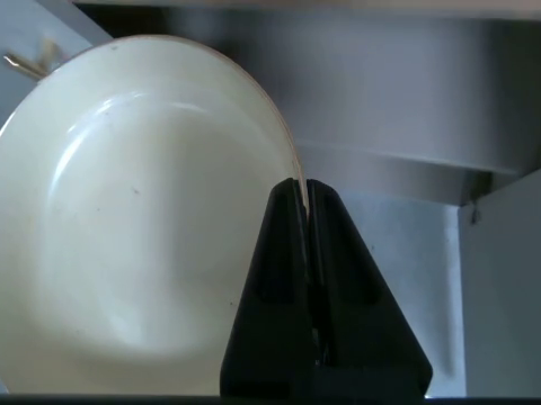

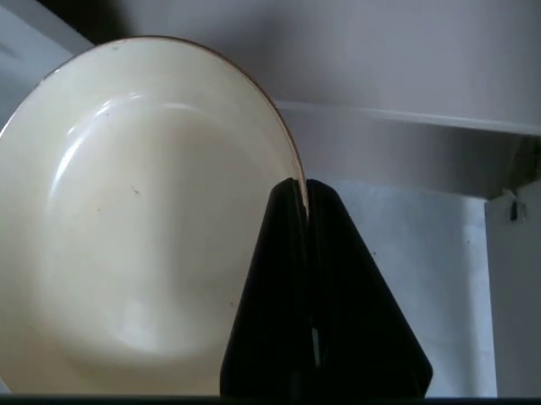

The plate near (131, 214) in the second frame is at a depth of one hundred sixty-seven millimetres.
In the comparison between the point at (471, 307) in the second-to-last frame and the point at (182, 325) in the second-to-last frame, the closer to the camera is the point at (182, 325) in the second-to-last frame.
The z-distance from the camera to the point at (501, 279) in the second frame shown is four hundred ninety-five millimetres.
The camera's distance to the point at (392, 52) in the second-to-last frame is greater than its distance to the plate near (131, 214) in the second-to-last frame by three hundred thirty-seven millimetres.
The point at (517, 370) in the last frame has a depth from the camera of four hundred thirty millimetres.
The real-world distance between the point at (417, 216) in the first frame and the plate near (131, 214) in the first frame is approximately seven hundred seventy-five millimetres.
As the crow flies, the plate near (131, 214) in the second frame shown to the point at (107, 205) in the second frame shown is twelve millimetres.
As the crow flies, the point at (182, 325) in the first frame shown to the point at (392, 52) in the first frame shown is four hundred eighty-two millimetres.
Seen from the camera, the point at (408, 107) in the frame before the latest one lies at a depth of four hundred ninety-four millimetres.
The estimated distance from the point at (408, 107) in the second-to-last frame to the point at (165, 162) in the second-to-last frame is four hundred fourteen millimetres.
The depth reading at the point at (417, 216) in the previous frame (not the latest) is eight hundred thirty-seven millimetres.
